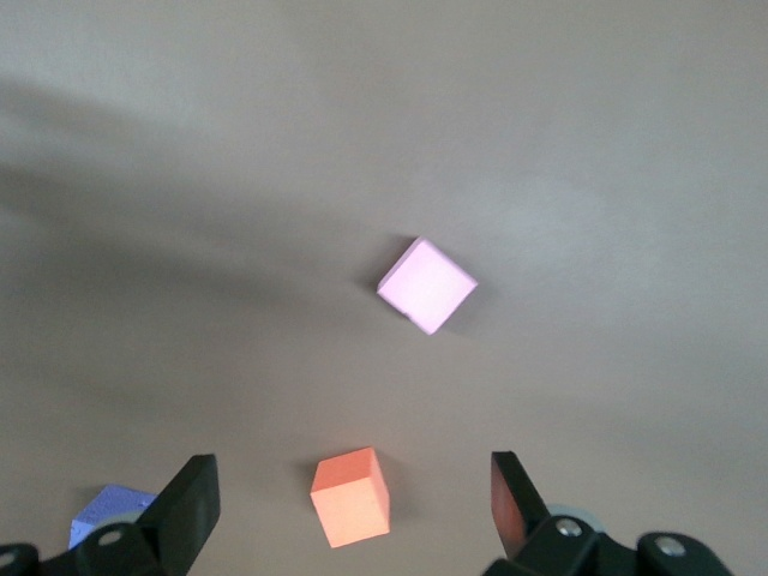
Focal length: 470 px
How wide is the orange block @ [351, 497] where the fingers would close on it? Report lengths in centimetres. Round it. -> I'd say 8 centimeters.
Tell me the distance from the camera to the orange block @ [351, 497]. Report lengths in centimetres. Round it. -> 43 centimeters or so.
